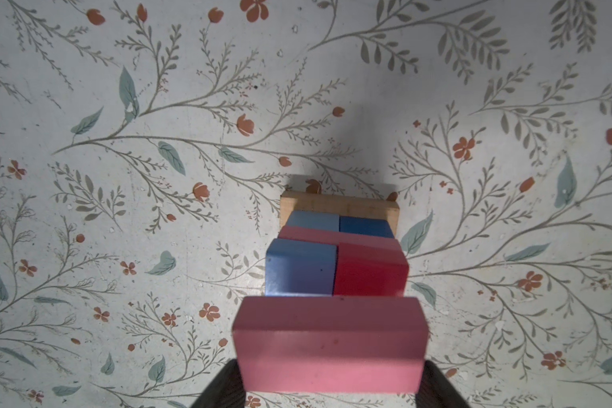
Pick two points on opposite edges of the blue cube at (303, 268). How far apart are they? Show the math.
True size ≈ 2.9 cm
Edges: (265, 267), (335, 269)
Apparent size = sqrt((335 - 265)^2 + (269 - 267)^2) = 70 px
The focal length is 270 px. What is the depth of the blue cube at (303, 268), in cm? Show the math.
Depth = focal length * true size / apparent size = 270 * 2.9 / 70 = 11.2 cm
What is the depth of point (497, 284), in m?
0.20
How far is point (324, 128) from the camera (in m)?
0.17
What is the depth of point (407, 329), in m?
0.08
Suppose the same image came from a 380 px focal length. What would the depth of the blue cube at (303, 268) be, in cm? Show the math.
Depth = focal length * true size / apparent size = 380 * 2.9 / 70 = 15.7 cm
